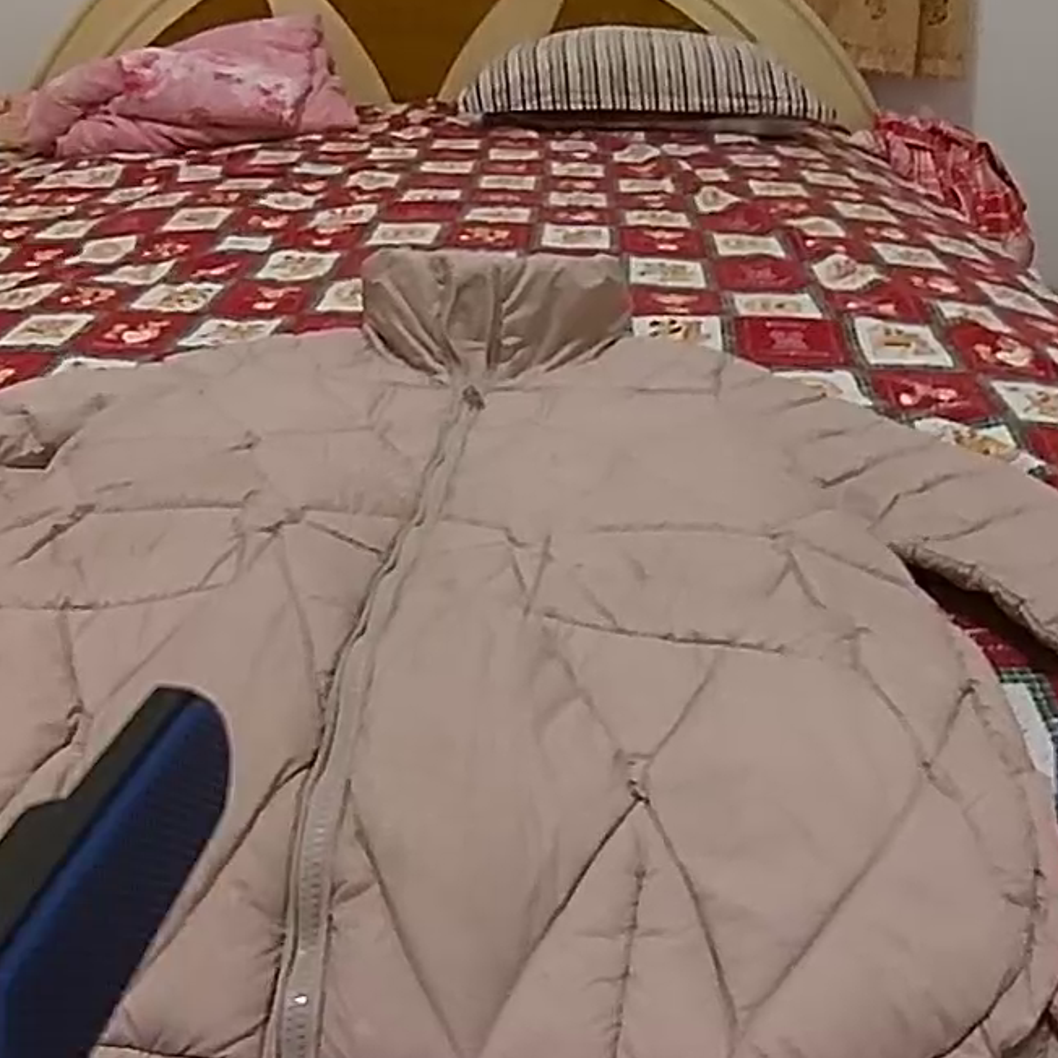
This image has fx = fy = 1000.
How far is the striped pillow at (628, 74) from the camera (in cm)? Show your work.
True size: about 51.3 cm
Endpoints: (483, 72), (799, 78)
Size in the image = sqrt((799 - 483)^2 + (78 - 72)^2) = 316 px
Distance from the camera = focal length * true size / size in the image = 1000 * 51.3 / 316 = 162.3 cm
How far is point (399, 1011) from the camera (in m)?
0.20
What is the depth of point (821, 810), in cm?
26.5
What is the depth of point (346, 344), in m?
0.69
